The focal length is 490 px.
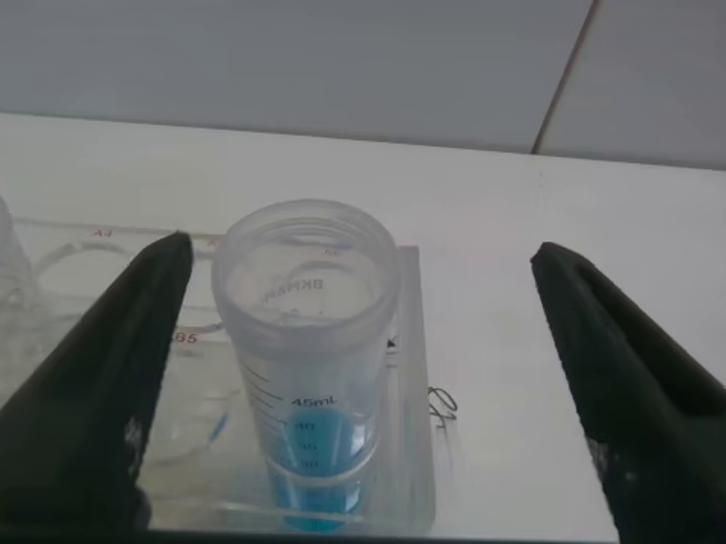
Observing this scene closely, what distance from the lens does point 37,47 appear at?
0.933ft

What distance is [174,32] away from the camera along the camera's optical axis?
281 mm

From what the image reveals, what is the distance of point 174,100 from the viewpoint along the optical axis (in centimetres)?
31.2

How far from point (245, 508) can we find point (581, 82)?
294 mm

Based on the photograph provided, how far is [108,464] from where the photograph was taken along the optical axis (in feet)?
0.24

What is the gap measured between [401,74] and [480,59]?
0.151ft

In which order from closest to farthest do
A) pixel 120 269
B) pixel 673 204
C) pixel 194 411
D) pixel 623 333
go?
pixel 623 333, pixel 194 411, pixel 120 269, pixel 673 204

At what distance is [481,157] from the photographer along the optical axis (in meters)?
0.32

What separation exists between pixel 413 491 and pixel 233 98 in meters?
0.26

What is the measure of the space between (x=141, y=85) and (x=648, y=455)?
0.33 meters

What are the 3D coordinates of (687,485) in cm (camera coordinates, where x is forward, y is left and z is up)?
(7.3, -4.6, -3.0)

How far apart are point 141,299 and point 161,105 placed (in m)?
0.27

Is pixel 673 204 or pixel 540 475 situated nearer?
pixel 540 475

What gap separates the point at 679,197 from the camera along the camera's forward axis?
1.037 ft

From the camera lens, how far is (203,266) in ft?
0.76

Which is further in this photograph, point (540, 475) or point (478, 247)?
point (478, 247)

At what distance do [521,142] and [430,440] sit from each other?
225 millimetres

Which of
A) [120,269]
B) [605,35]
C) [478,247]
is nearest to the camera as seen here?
[120,269]

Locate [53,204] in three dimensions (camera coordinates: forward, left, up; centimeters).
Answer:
(24.8, 16.5, 3.6)

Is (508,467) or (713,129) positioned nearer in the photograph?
(508,467)

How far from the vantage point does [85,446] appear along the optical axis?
67mm

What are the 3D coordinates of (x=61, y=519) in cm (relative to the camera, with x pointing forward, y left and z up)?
(6.2, 4.1, -3.3)

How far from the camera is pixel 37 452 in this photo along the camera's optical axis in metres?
0.06
